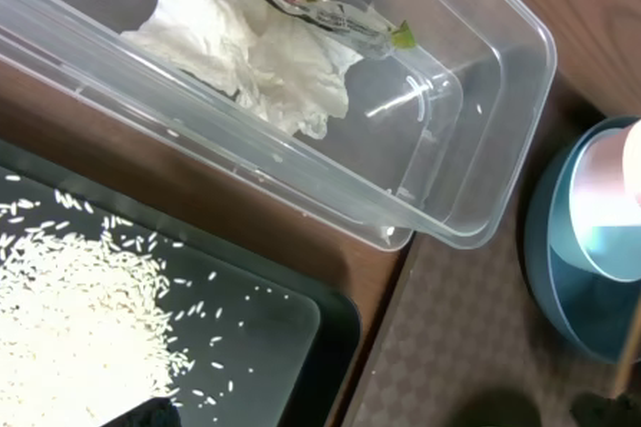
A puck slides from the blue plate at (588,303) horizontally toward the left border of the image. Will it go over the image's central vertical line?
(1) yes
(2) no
(1)
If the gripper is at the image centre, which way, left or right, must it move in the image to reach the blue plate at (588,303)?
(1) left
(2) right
(2)
